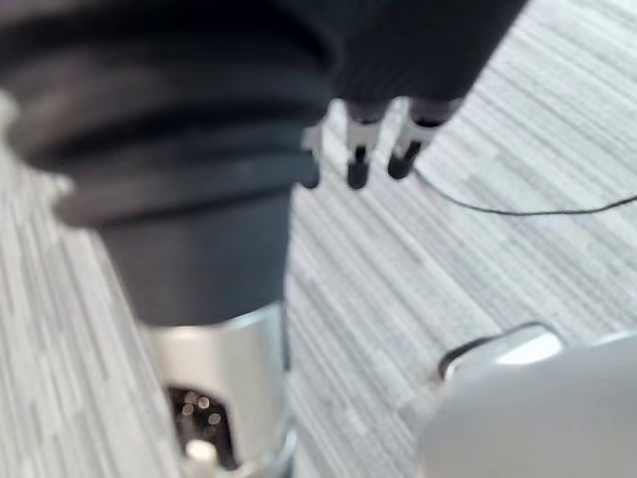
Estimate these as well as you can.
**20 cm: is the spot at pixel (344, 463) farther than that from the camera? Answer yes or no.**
Yes.

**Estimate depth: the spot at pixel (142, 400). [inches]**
27 in.

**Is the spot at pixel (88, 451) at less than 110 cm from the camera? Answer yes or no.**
Yes.

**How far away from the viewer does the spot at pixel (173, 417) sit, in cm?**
7 cm.

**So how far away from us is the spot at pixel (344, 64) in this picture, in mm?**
64 mm.

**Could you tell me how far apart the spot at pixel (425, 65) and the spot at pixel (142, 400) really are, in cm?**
83 cm.

